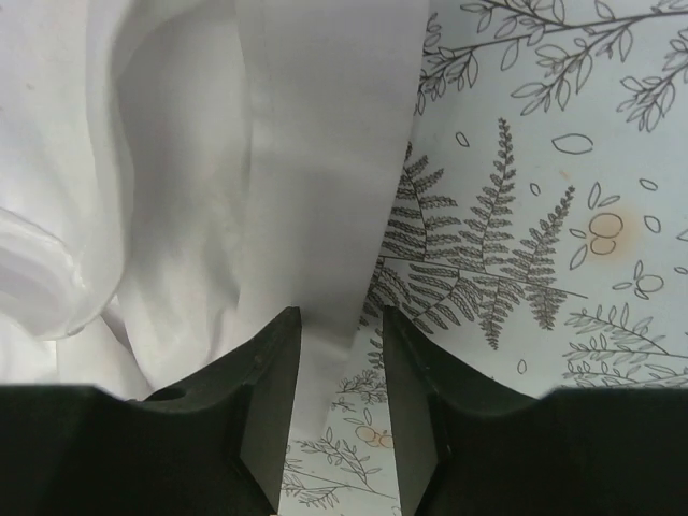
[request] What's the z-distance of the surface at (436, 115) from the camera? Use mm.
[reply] 120 mm.
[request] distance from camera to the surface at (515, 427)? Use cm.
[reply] 4.2 cm.
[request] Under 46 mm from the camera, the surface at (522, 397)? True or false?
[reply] False.
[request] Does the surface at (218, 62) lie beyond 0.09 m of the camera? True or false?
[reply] True.
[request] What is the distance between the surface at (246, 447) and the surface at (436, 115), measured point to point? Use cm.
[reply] 9.8 cm.
